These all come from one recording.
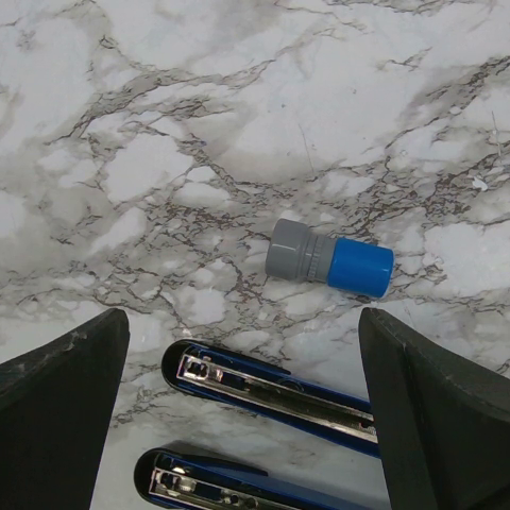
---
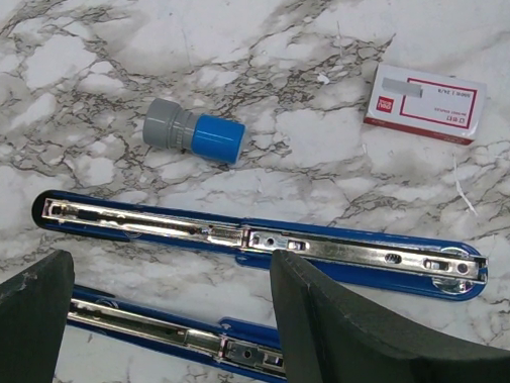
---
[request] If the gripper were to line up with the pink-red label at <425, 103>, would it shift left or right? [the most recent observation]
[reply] right
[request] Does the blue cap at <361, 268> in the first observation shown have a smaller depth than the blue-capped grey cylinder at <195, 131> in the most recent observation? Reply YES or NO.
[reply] YES
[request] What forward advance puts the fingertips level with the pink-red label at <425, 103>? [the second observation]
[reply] approximately 149 mm
